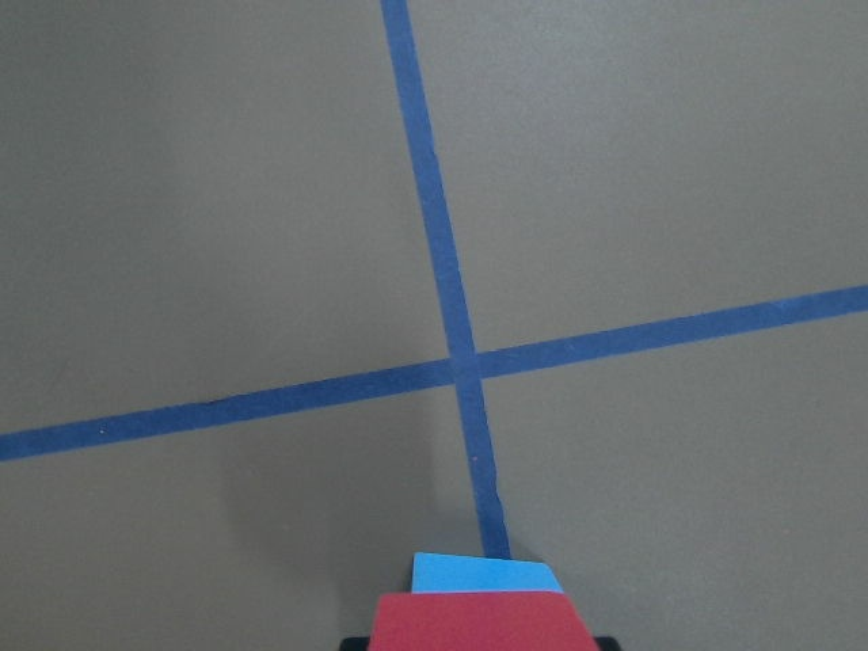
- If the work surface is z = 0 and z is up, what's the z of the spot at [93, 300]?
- 0.0 in.
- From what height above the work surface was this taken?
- 9.3 in.
